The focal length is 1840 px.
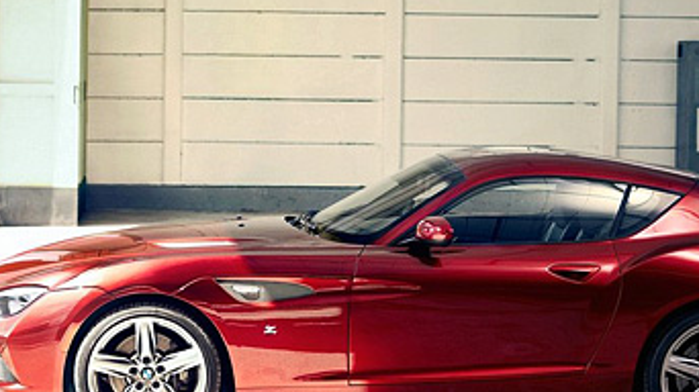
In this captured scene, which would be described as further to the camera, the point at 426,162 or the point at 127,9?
the point at 127,9

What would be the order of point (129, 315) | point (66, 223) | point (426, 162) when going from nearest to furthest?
point (129, 315) → point (426, 162) → point (66, 223)

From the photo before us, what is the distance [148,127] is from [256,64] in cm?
128

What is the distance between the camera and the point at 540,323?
7.61 metres

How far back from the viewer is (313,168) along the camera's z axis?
19.0 metres

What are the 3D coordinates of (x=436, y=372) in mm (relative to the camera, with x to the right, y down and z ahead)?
(358, 729, 7590)

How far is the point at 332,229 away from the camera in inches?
319

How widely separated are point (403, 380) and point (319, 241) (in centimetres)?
74

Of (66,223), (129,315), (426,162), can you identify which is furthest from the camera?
(66,223)

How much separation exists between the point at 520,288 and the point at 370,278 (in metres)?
0.62

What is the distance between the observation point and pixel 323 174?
1904 centimetres

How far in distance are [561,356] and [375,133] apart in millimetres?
11507

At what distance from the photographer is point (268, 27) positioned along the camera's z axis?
61.8 ft

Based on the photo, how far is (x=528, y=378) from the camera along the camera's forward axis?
299 inches

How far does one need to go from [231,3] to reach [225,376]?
11490 millimetres

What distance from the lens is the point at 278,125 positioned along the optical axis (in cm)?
1899

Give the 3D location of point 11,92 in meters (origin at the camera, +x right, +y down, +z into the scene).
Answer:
(-3.16, -0.96, 17.22)

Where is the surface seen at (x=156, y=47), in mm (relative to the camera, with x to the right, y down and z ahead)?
(-1963, -1505, 18734)

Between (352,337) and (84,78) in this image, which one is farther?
(84,78)

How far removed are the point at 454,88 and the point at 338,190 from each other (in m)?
1.60

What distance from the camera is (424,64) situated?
19010mm

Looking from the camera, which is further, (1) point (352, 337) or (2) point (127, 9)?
(2) point (127, 9)

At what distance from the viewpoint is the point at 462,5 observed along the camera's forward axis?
62.1ft
